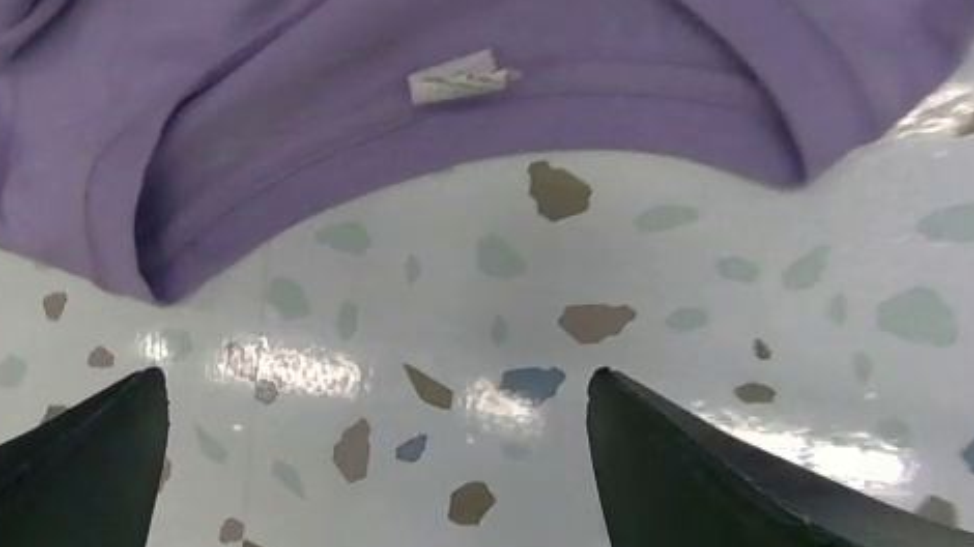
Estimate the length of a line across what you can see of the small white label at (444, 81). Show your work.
True span ~ 2.7 cm
Endpoints: (409, 91), (499, 68)
Span in pixels = sqrt((499 - 409)**2 + (91 - 68)**2) = 93 px
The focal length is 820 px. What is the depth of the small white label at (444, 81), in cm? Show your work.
Distance from the camera = focal length * true span / span in pixels = 820 * 2.7 / 93 = 23.8 cm
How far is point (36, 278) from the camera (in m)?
0.278
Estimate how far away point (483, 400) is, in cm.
24.4
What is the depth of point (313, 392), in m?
0.257
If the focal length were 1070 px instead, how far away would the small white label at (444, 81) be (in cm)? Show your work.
Distance from the camera = focal length * true span / span in pixels = 1070 * 2.7 / 93 = 31.1 cm
